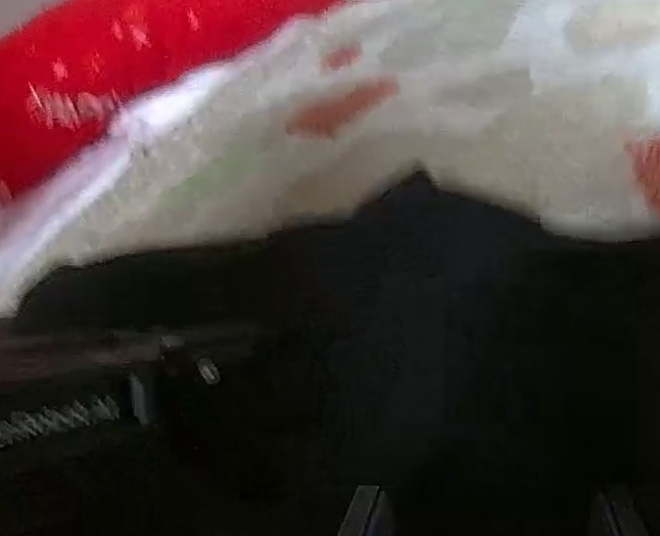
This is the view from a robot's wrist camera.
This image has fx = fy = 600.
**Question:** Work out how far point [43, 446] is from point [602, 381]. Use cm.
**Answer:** 11.5 cm.

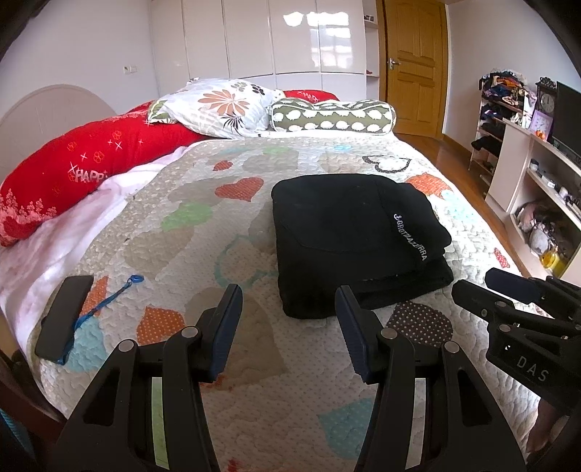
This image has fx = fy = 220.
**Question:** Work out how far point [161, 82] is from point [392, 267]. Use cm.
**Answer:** 266.9 cm.

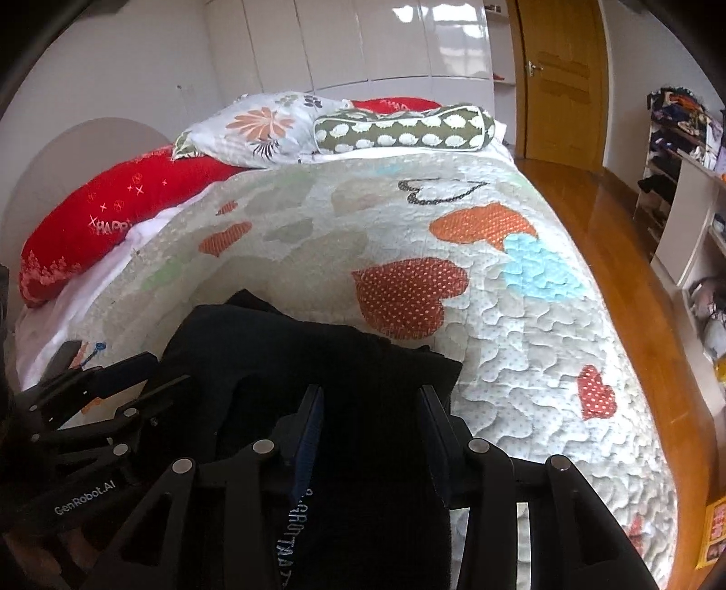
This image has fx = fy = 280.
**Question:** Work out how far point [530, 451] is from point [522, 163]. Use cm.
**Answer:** 263.6 cm.

